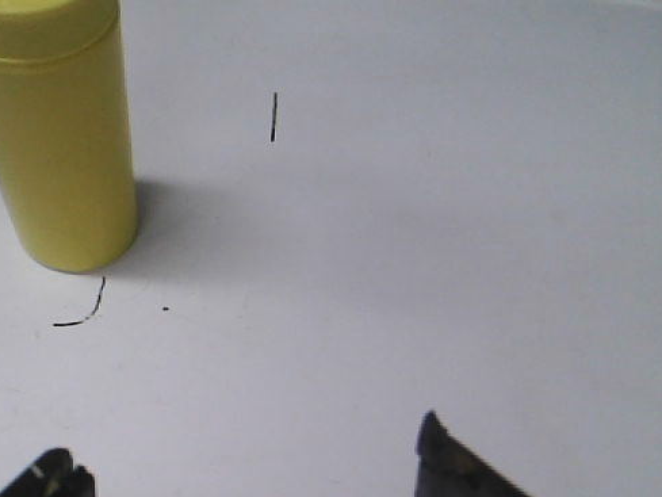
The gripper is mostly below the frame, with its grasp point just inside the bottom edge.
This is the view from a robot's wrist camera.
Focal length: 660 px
- How far away along the pointing direction is the bottle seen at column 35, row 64 from the gripper fingertips?
- 136 mm
- The bottle sideways from the fingers: how far?
- Left: 71 mm
